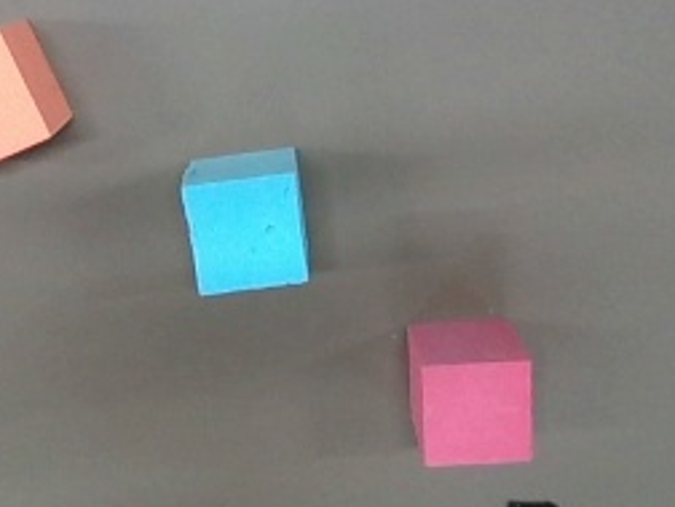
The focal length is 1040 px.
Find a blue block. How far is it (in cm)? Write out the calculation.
Position in the image: (245, 213)
Edges: (237, 157), (254, 287)
Size in pixels = √((254 - 237)² + (287 - 157)²) = 131 px
True size ≈ 6.8 cm
Distance = focal length · true size / size in pixels = 1040 · 6.8 / 131 = 54.0 cm
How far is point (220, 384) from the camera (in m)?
0.613
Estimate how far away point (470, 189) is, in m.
0.589
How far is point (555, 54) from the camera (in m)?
0.573
